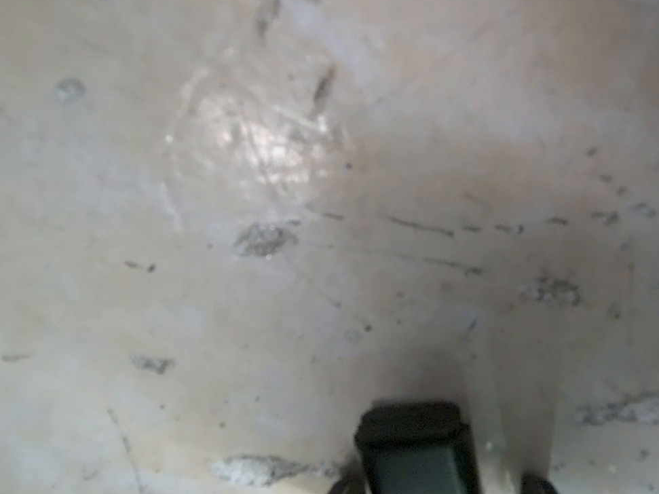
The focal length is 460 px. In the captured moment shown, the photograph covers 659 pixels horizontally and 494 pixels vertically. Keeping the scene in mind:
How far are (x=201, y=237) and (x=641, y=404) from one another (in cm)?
8.0

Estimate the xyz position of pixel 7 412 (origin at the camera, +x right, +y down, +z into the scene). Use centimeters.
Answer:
(-6.0, 3.0, 10.2)

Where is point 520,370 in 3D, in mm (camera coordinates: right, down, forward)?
(34, 20, 75)

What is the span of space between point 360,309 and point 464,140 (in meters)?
0.031

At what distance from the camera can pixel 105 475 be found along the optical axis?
107 millimetres

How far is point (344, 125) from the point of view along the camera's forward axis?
6.4 cm

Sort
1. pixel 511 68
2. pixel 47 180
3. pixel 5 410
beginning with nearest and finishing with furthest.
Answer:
pixel 511 68
pixel 47 180
pixel 5 410

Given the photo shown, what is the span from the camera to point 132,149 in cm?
7.2

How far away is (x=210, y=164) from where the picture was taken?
7.0 cm

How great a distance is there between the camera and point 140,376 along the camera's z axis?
0.301 feet

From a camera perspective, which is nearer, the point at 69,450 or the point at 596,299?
the point at 596,299

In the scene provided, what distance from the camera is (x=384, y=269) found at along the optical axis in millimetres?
72

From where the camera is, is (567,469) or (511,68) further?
(567,469)

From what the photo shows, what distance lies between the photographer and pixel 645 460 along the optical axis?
0.257 feet

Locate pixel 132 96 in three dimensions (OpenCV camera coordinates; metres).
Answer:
(-0.025, -0.019, 0.068)

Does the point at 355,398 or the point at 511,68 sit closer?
the point at 511,68

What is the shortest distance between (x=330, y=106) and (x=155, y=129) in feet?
0.082

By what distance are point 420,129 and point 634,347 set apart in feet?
0.164

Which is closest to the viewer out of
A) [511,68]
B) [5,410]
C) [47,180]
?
[511,68]

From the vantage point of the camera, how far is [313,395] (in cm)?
8.6

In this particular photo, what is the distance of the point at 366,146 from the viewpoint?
6.4 centimetres

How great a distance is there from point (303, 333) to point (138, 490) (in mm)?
57

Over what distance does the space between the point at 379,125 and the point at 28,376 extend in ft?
0.260
